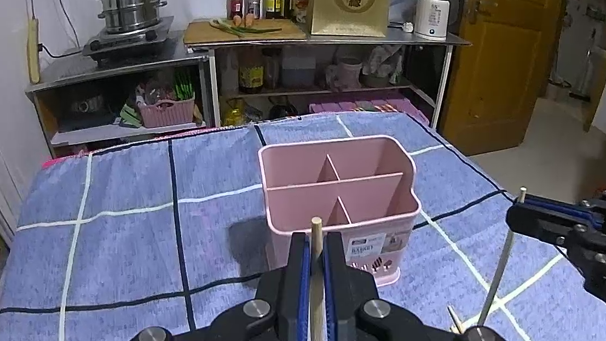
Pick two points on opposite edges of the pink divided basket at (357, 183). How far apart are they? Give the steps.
Actual size ~ 15.2 cm
Edges: (267, 220), (420, 207)
Size in pixels = sqrt((420 - 267)**2 + (220 - 207)**2) = 154 px
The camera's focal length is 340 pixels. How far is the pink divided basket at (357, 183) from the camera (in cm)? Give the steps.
Depth = focal length * actual size / size in pixels = 340 * 15.2 / 154 = 33.6 cm
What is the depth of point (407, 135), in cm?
64.6
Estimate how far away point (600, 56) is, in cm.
282.7
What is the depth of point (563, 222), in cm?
14.8
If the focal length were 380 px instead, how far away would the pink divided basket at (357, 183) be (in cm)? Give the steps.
Depth = focal length * actual size / size in pixels = 380 * 15.2 / 154 = 37.5 cm
